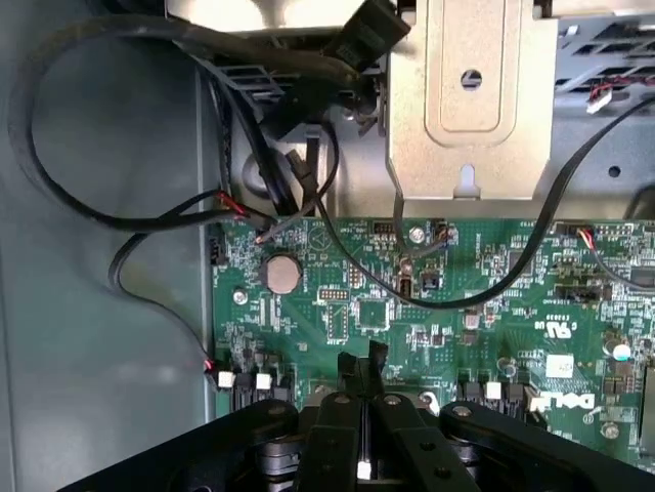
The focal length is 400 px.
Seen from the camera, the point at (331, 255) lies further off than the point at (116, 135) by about 7.2 centimeters.
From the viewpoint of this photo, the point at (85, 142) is 12.8 centimeters away.
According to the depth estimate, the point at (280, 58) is 11.6 centimeters from the camera.
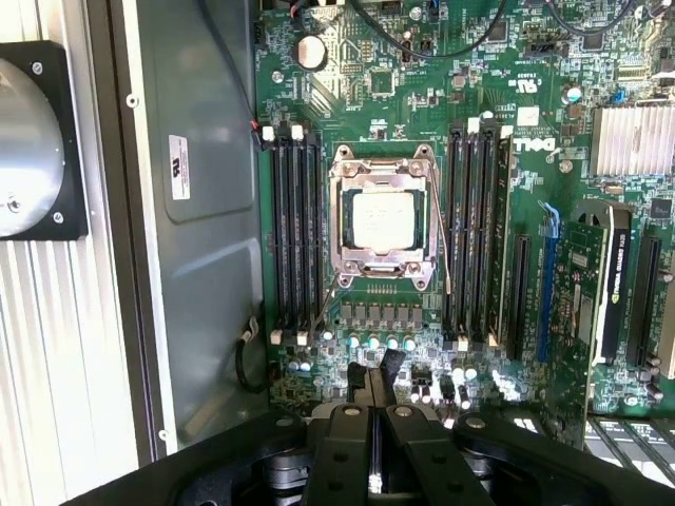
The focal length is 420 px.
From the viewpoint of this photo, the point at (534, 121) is 27.1 centimeters away.
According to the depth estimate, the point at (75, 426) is 40.6 centimeters from the camera.
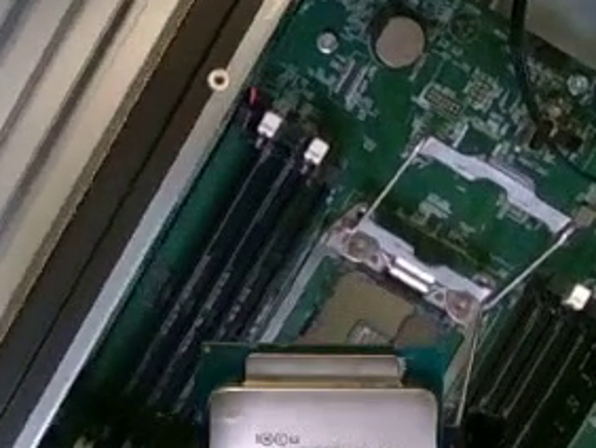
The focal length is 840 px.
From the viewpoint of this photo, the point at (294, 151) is 32.3 centimeters away.
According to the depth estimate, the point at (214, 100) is 18.1 centimeters from the camera.
